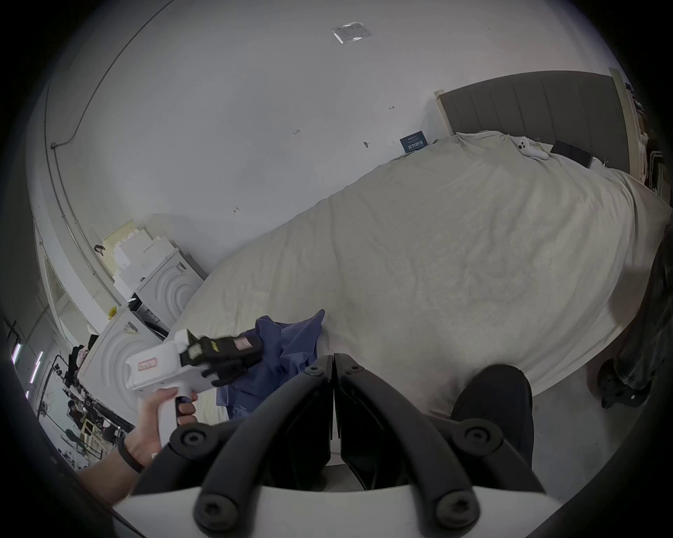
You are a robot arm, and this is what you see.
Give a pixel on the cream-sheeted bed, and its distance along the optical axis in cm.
(x=456, y=261), 31.1 cm
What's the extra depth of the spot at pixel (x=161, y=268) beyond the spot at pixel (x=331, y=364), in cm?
It's 95.2 cm farther away.
